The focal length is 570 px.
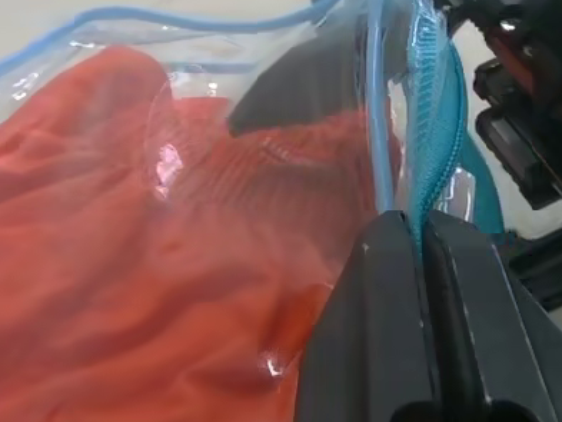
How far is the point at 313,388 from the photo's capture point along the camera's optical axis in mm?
62

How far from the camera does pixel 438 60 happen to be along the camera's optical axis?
4.28 inches

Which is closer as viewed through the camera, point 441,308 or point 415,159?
point 441,308

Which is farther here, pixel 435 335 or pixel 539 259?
pixel 539 259

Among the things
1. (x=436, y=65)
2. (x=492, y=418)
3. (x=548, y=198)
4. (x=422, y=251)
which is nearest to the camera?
(x=492, y=418)

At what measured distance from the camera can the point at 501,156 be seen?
156 mm

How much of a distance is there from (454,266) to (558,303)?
0.235ft

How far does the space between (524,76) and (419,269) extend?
0.286 ft

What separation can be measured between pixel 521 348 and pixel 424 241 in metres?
0.023

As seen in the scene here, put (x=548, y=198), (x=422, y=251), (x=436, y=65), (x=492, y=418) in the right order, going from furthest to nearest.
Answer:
1. (x=548, y=198)
2. (x=436, y=65)
3. (x=422, y=251)
4. (x=492, y=418)

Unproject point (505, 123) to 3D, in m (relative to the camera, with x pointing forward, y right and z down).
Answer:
(0.151, 0.063, -0.024)

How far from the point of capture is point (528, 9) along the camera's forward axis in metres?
0.137

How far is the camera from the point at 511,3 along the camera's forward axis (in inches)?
5.54

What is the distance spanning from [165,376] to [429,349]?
10.5cm

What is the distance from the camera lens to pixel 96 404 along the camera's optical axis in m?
0.155

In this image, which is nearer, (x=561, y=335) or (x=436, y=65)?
(x=561, y=335)

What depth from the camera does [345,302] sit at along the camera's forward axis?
7.0 cm

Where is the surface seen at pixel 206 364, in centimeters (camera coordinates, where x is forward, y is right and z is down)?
(14.9, -1.9, 3.9)

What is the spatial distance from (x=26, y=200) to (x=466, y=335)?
18.0cm

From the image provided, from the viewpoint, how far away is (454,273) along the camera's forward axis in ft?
0.228

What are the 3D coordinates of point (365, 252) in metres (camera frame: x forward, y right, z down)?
(0.073, 0.011, 0.005)

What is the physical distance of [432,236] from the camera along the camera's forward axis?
7.9cm

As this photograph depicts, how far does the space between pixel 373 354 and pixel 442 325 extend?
0.037 ft
